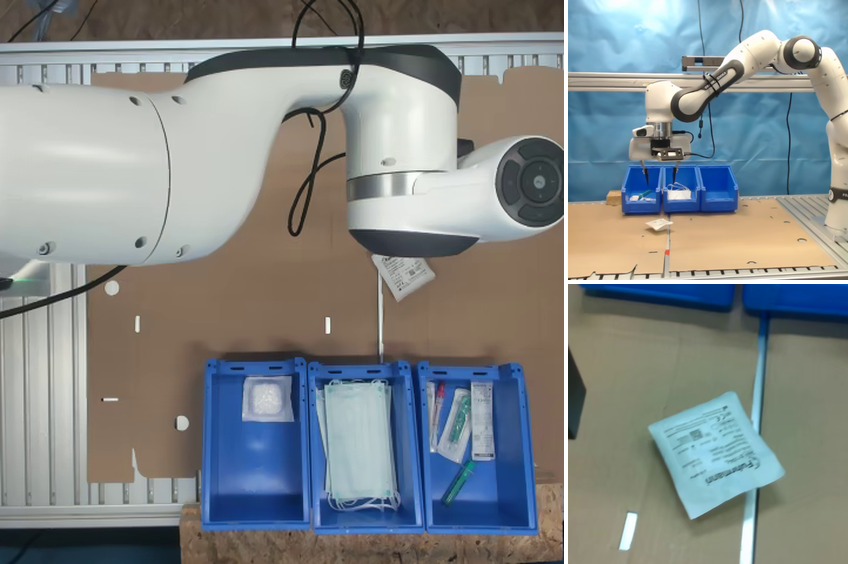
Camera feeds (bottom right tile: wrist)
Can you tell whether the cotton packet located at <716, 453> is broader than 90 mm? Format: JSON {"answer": false}
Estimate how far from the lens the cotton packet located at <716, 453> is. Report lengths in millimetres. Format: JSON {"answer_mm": 281}
